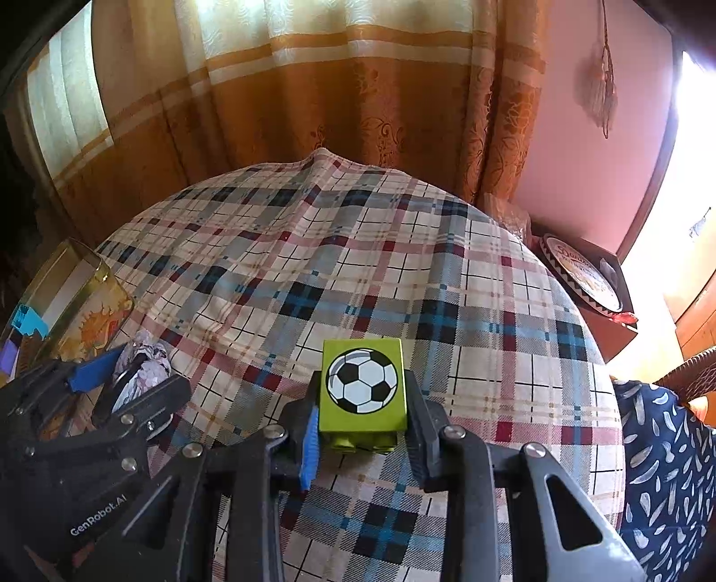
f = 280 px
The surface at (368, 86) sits 35.5 cm from the camera.
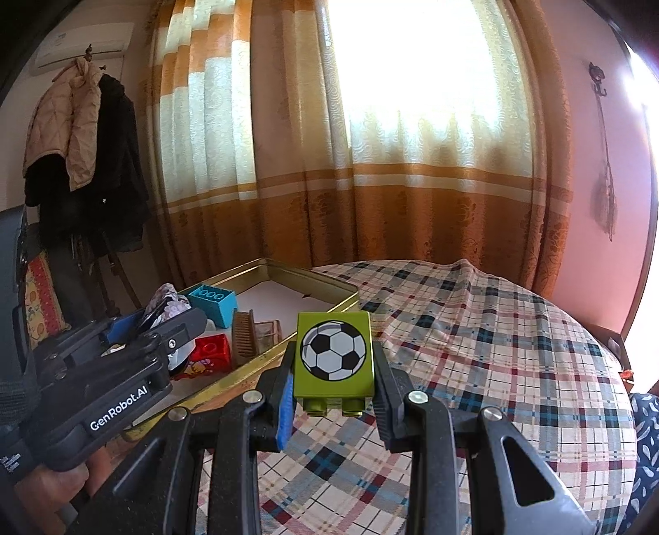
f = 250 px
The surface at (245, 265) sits 37.9 cm from the camera.
